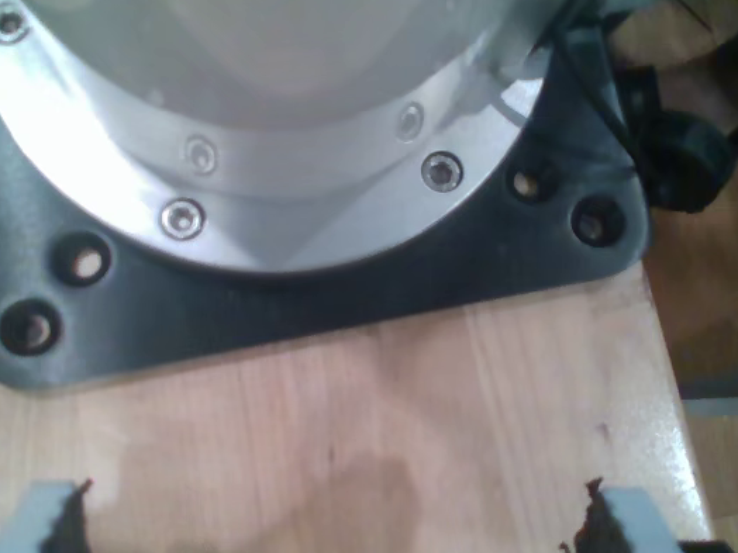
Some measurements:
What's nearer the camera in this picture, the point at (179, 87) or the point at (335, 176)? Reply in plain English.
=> I'd say the point at (179, 87).
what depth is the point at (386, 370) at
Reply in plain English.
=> Its depth is about 0.188 metres.
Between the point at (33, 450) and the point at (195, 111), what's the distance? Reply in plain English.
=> Estimated: 0.106 metres.
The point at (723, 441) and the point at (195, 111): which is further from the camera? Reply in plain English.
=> The point at (723, 441) is farther.
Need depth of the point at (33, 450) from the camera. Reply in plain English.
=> I'd estimate 0.177 metres.
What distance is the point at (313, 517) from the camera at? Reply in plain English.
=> Close to 0.181 metres.
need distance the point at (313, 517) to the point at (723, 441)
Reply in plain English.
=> They're about 0.875 metres apart.
